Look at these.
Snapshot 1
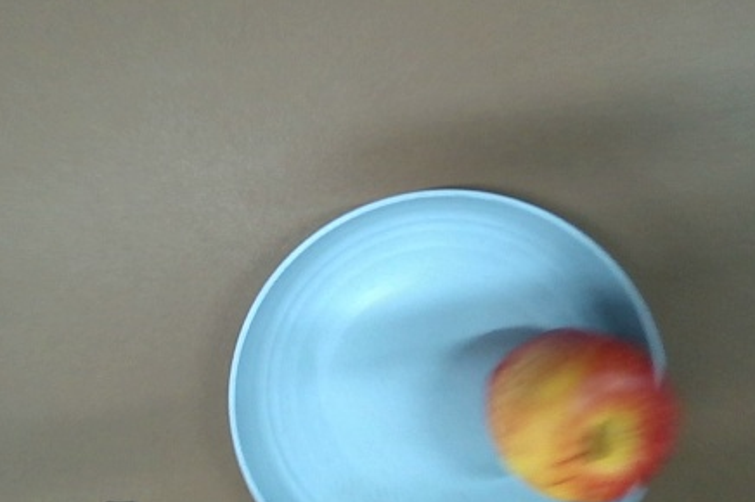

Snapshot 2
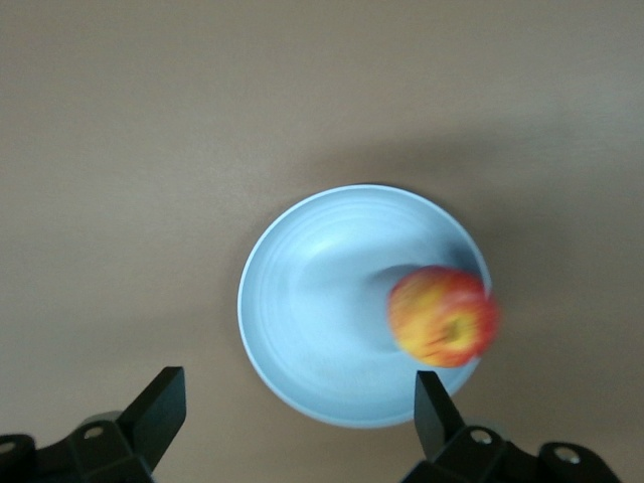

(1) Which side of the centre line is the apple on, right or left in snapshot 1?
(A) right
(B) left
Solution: (A) right
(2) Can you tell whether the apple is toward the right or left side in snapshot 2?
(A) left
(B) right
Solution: (B) right
